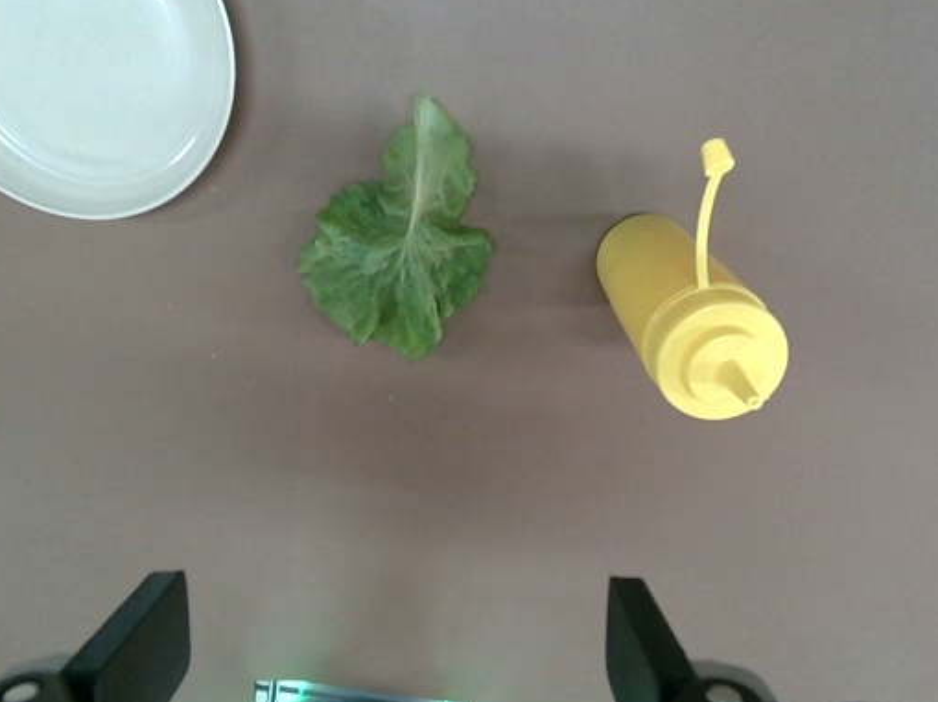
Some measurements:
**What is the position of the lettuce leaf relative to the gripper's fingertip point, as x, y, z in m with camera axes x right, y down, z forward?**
-0.028, -0.105, 0.305

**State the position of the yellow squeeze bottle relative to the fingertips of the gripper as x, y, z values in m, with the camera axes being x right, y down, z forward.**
0.128, -0.055, 0.158

